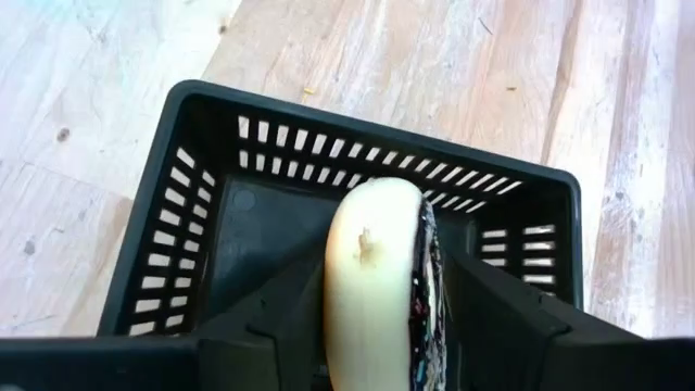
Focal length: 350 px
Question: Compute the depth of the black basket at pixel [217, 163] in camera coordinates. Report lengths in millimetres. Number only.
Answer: 151

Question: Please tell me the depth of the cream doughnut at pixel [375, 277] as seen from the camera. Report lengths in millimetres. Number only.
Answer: 88

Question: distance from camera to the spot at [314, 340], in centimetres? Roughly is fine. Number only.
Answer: 9

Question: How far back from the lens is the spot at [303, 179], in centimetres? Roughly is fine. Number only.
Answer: 16

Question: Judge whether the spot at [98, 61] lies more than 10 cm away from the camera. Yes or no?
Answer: yes

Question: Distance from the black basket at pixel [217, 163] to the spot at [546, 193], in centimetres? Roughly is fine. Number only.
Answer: 14

